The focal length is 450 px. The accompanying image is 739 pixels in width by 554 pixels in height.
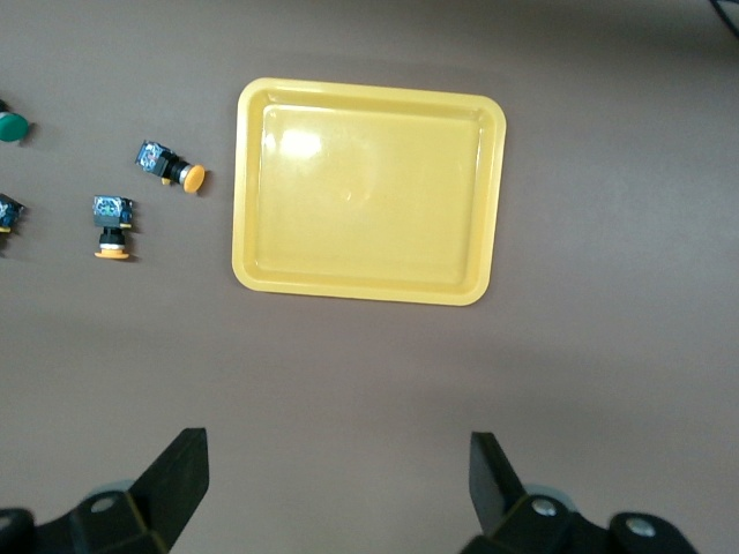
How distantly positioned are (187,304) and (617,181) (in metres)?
0.603

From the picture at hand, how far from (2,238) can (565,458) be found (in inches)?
33.05

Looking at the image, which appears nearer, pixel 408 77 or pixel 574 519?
pixel 574 519

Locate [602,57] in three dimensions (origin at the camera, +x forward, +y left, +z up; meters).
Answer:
(0.570, -0.296, 0.286)

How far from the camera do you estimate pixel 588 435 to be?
0.641m

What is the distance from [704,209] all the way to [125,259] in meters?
0.787

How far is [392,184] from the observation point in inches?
23.20

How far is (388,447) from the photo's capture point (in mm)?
640

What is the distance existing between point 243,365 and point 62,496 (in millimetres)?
337

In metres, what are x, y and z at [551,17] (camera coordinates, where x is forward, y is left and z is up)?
(0.563, -0.228, 0.332)

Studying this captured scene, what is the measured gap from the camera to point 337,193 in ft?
1.937

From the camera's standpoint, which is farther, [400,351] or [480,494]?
[400,351]

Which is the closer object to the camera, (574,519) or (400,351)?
(574,519)

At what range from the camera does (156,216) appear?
0.593 m

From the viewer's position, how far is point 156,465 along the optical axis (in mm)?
124

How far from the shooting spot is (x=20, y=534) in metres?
0.096

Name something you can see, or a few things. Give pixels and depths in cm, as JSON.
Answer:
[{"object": "yellow tray", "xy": [370, 191], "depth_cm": 59.0}]

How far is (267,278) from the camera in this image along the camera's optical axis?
1.943 feet
